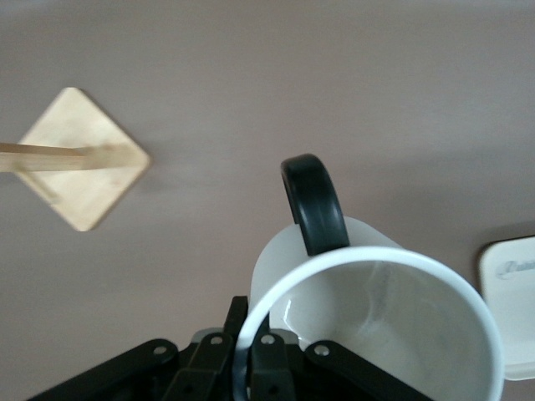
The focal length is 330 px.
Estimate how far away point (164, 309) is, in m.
0.515
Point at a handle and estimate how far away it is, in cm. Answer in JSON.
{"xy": [313, 200], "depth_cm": 11.7}
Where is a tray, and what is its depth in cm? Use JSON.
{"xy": [510, 284], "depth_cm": 48.3}
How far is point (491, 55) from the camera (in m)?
0.452
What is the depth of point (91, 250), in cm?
50.8
